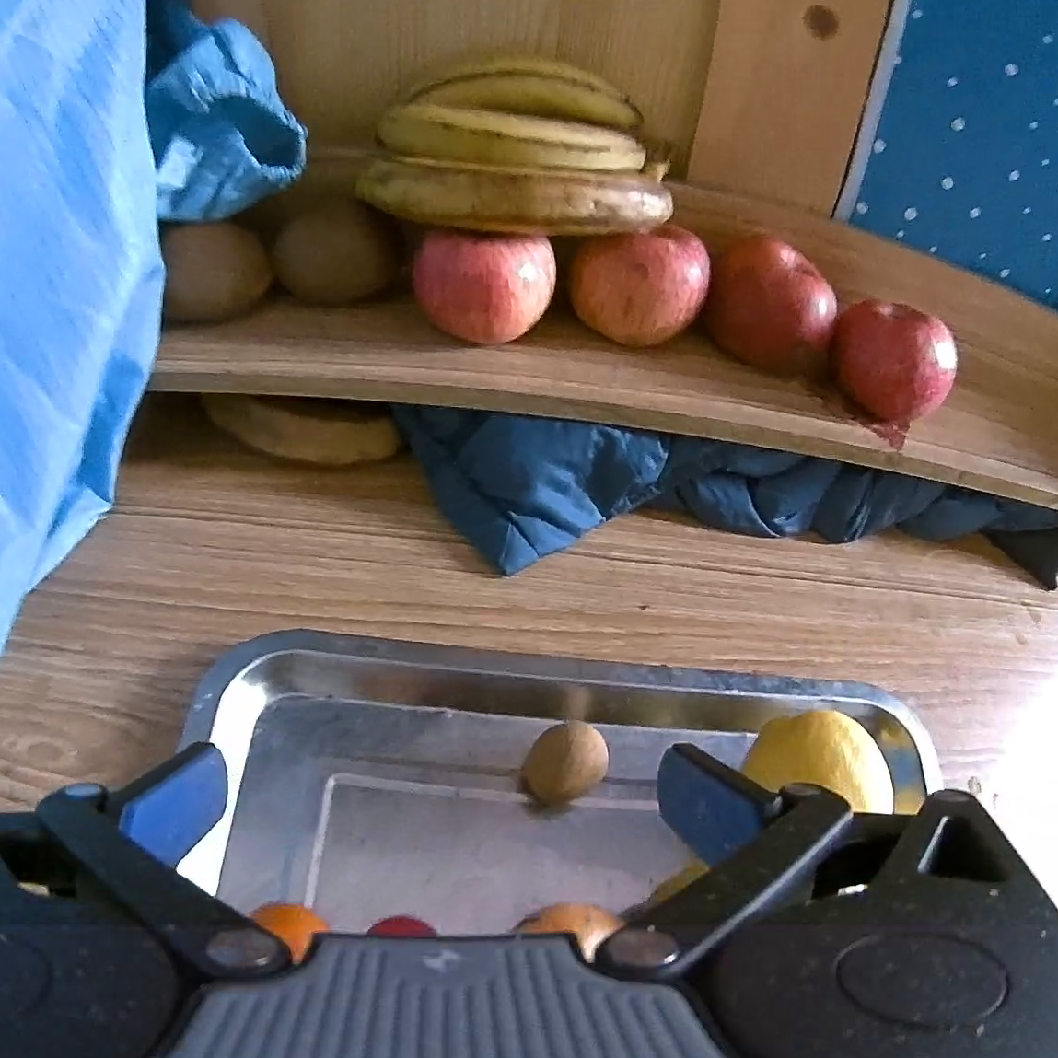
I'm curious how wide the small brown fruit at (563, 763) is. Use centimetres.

Roughly 3.3 cm

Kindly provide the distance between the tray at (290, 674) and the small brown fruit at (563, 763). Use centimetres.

Roughly 10.6 cm

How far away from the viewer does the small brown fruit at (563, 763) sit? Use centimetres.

Roughly 22.8 cm

